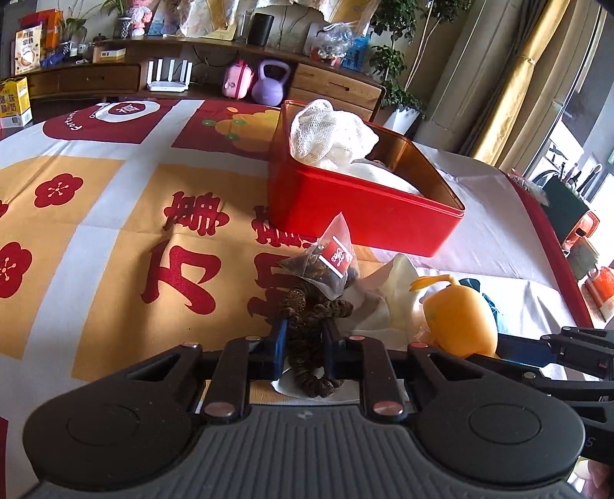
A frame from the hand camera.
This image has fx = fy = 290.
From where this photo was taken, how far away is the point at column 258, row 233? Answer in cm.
22.8cm

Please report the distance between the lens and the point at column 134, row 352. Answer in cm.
13.0cm

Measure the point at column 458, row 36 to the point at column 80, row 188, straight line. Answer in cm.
205.6cm

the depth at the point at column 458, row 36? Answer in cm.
121.8cm

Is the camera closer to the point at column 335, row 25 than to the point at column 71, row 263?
no

